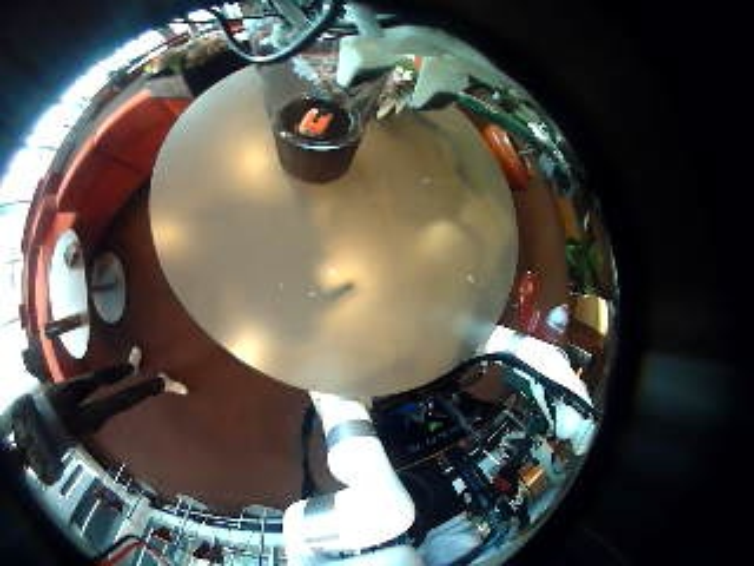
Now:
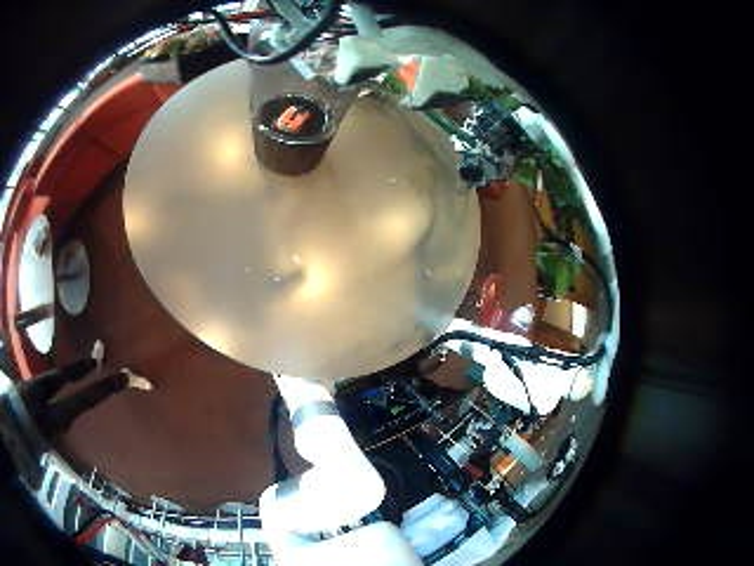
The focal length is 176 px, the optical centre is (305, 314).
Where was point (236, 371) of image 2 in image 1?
[271, 378]
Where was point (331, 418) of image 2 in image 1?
[367, 438]
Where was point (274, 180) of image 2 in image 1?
[302, 188]
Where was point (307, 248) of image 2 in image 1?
[343, 258]
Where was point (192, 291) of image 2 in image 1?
[226, 306]
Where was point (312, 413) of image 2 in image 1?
[348, 433]
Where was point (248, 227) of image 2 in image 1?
[280, 240]
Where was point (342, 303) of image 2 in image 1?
[381, 315]
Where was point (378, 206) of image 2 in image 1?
[414, 209]
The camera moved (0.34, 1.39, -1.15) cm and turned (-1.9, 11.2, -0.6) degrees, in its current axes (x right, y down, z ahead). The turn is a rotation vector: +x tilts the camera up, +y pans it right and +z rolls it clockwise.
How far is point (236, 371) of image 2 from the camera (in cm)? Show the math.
Same point in image 1: (271, 378)
Lens distortion: small
With the camera's turn undone = (271, 378) rotated by (1.9, -11.2, 0.6) degrees = (233, 374)
Shift in x = 233 - 236 = -3 px, too small to triangulate
Depth by eye ≈ 106.2 cm
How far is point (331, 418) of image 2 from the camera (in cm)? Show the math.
Same point in image 1: (367, 438)
Lens distortion: too large to triangulate
Depth by eye ≈ 25.9 cm
